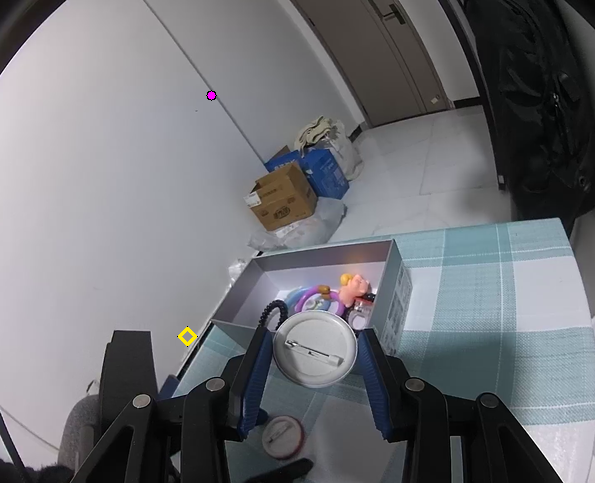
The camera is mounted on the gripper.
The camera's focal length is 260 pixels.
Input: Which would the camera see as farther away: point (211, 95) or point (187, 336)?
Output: point (211, 95)
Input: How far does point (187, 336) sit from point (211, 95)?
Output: around 1.18 m
